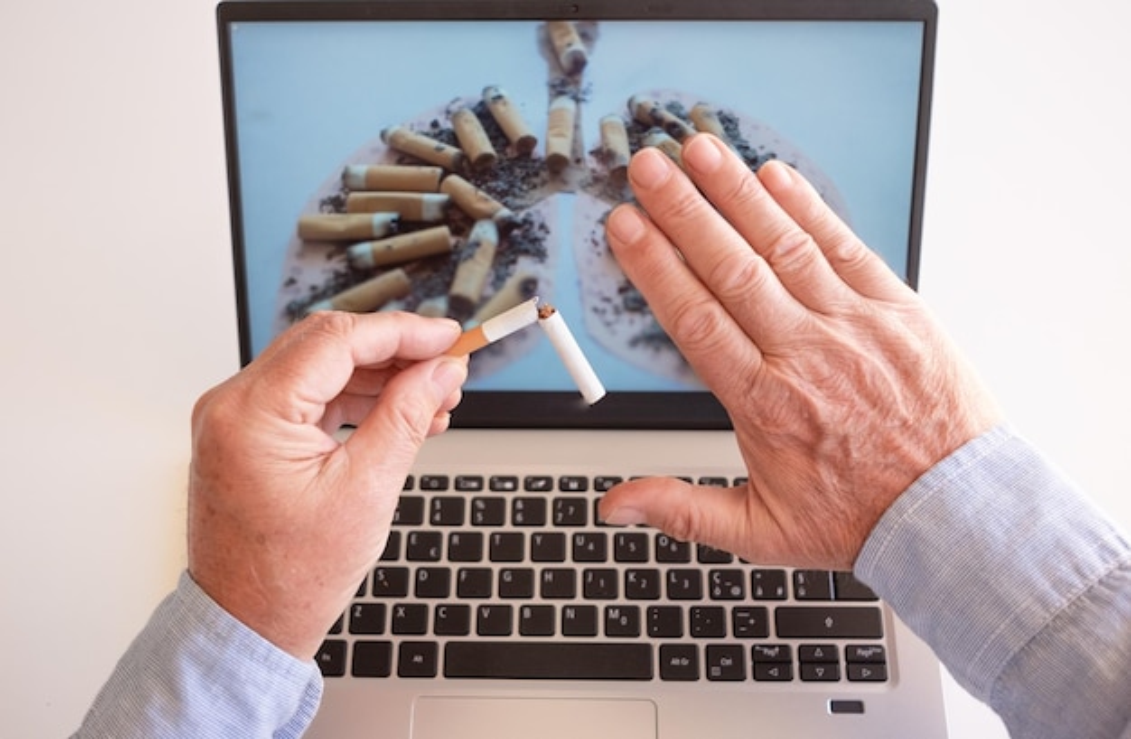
1. Before I go further, how long is the keyboard key located at [548, 660]? In cm, please. No need to be exact.
9 centimetres
2. How far is the keyboard key located at [548, 660] from where the picture was taken? In cm, please. No need to be exact.
59 centimetres
